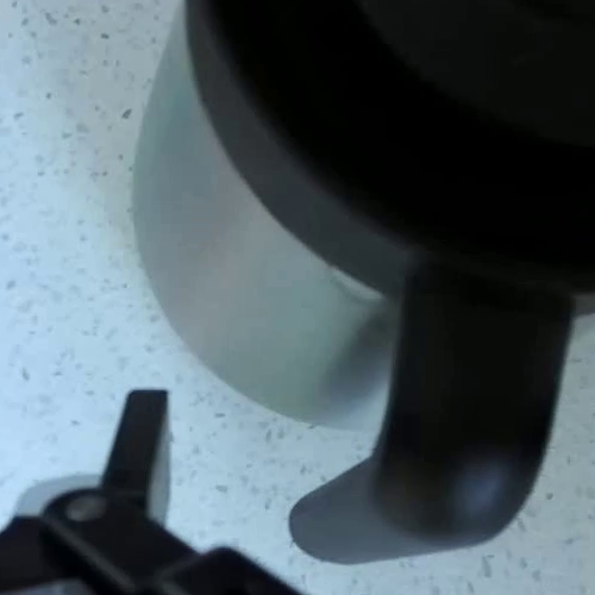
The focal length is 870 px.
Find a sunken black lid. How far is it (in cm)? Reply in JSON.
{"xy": [555, 93], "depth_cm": 13.6}
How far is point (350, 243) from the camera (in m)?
0.146
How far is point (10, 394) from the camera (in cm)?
29.5
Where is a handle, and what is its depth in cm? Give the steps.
Location: (427, 498)
Edges: (388, 400), (536, 475)
Span in the image = sqrt((536 - 388)**2 + (475 - 400)**2) = 166 px
Actual span ~ 2.7 cm
Distance = focal length * actual span / span in the image = 870 * 2.7 / 166 = 14.2 cm
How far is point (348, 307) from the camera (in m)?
0.185
